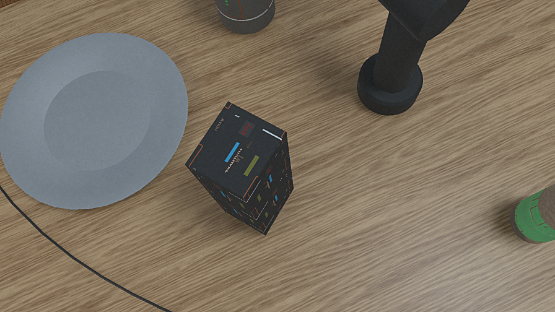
Question: Is the distance from the camera to the box at (244,166) smaller than the distance from the camera to pixel (30,195)? Yes or no?
Answer: yes

Question: Is the distance from the camera to the plate at (93,121) smaller than the distance from the camera to pixel (498,259)? Yes or no?
Answer: no

Question: Is the distance from the camera to pixel (143,155) smaller than the distance from the camera to pixel (261,218)? Yes or no?
Answer: no

Question: Is the distance from the camera to pixel (401,18) smaller than the distance from the camera to pixel (10,138)? Yes or no?
Answer: yes

Question: Between the plate at (93,121) and the box at (244,166), how far is it (cm)? Roughly is fine. Leave out the unit.
Answer: 33

Question: how far is pixel (401,18) from pixel (143,155) in real life
Give it in cm. Roughly is fine. Leave out the unit.
Answer: 36

Question: In this photo, does pixel (135,157) lie less than 95 cm from the point the shot was taken from? Yes or no?
Answer: yes

Question: Say how far pixel (261,218) is from pixel (10,138). Give it in cm. Roughly is fine. Leave out the unit.
Answer: 38

